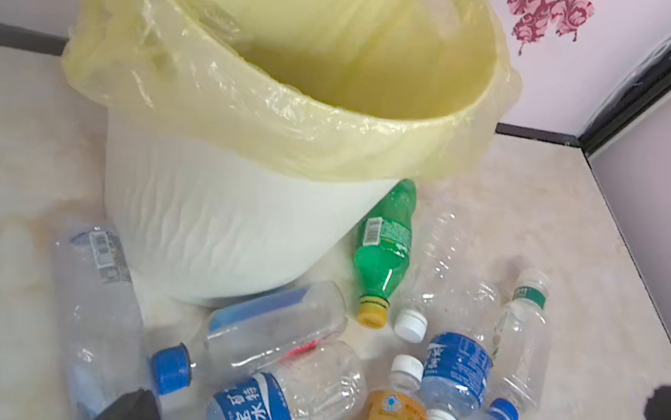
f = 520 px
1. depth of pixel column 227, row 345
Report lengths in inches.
That's 17.7 in.
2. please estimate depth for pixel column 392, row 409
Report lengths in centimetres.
46.7 cm, roughly.
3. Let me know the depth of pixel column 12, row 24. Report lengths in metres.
Maybe 0.569 m.
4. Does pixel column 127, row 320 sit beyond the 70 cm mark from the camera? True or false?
false
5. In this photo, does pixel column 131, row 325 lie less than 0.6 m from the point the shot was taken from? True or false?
true
